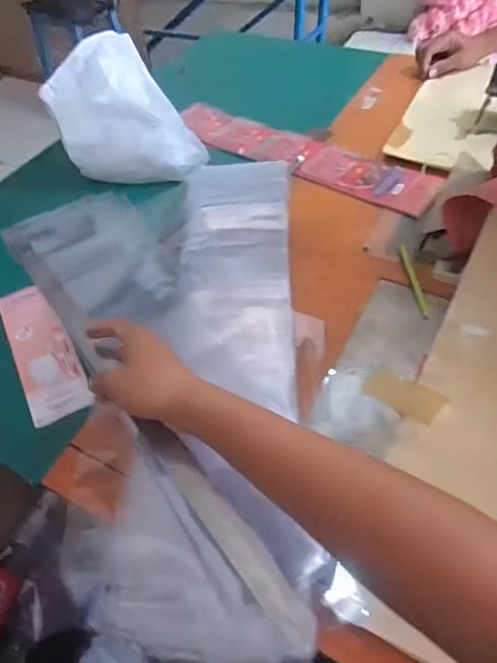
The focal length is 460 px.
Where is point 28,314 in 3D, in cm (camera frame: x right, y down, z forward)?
(-31.1, -2.3, 64.1)

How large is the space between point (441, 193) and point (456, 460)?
1.434 feet

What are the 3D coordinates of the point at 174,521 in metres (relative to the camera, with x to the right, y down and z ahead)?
(-0.068, 0.176, 0.411)

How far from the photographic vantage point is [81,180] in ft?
2.786

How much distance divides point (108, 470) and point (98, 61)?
2.154 ft

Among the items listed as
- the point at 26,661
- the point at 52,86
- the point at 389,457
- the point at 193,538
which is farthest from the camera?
the point at 26,661

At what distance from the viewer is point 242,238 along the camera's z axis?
68.9 centimetres

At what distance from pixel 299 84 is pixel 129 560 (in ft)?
4.405

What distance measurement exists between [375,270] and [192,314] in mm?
271

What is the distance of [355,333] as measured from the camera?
1.932ft

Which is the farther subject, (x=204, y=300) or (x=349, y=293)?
(x=349, y=293)

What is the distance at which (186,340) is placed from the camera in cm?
52.8

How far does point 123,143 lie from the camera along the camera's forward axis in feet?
2.629

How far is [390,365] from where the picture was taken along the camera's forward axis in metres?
0.554

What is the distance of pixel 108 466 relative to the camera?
0.487 metres

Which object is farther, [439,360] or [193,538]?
[439,360]

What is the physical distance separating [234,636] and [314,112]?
4.514ft

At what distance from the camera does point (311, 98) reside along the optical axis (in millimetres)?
1386

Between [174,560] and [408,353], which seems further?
[408,353]

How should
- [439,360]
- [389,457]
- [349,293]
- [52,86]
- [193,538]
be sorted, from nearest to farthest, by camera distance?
[193,538], [389,457], [439,360], [349,293], [52,86]

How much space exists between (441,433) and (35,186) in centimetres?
77.5

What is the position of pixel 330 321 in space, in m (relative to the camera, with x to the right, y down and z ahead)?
(0.107, -0.012, 0.615)

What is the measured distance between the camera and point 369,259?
675 millimetres
